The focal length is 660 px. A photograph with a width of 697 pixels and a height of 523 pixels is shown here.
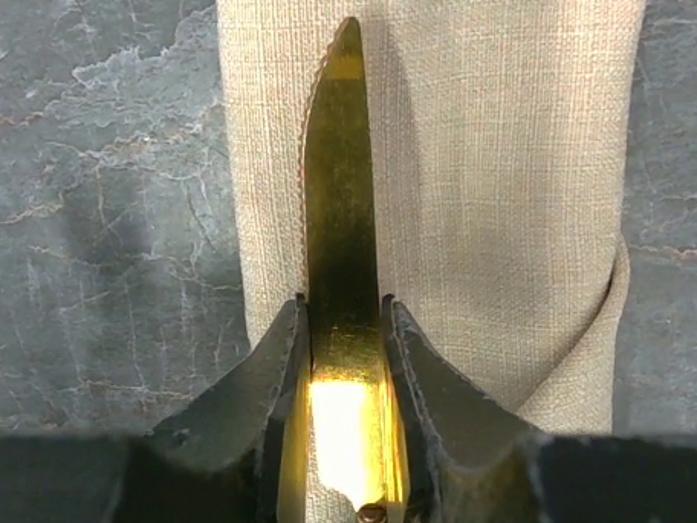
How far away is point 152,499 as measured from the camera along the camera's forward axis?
0.136ft

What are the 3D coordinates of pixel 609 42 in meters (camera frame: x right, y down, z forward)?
(0.053, -0.045, 0.132)

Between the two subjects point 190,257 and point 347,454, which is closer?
point 347,454

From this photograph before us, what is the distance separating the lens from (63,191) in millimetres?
182

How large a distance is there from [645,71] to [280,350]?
0.10 meters

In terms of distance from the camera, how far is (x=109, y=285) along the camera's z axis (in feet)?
0.61

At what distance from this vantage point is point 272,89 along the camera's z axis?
0.437ft

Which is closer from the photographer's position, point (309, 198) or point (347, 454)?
point (309, 198)

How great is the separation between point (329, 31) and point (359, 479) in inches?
3.81

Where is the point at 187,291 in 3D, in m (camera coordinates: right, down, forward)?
(-0.044, 0.008, 0.182)

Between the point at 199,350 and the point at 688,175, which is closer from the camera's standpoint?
the point at 688,175

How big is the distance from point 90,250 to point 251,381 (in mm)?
107

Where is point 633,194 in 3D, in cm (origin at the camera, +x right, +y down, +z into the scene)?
(6.7, -1.6, 15.4)

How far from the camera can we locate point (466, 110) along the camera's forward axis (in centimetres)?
14.0

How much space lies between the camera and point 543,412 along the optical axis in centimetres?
14.5

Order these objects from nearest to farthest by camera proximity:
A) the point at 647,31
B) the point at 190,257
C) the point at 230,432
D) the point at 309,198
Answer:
the point at 230,432 < the point at 309,198 < the point at 647,31 < the point at 190,257

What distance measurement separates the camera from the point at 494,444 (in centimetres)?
7.4

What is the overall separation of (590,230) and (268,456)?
96 millimetres

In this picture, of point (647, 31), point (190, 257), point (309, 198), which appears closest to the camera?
point (309, 198)

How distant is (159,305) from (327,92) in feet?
0.30

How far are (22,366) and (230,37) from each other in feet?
0.41

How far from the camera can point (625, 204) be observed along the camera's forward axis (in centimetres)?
15.5

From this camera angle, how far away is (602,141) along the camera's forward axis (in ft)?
0.45
